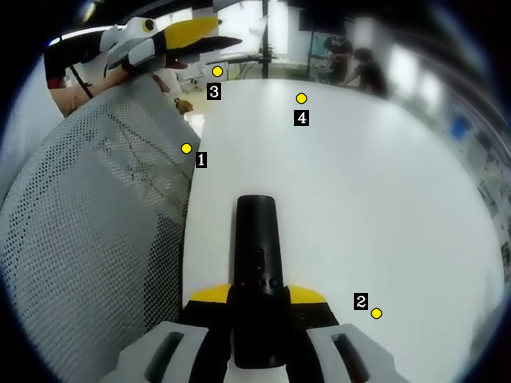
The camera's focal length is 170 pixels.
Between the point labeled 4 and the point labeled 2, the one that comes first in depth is the point labeled 2.
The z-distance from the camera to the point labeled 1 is 22.8 centimeters.
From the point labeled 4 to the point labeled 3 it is 374.7 centimeters.
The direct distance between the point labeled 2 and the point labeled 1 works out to 30.9 centimeters.
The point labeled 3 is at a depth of 284.0 centimeters.
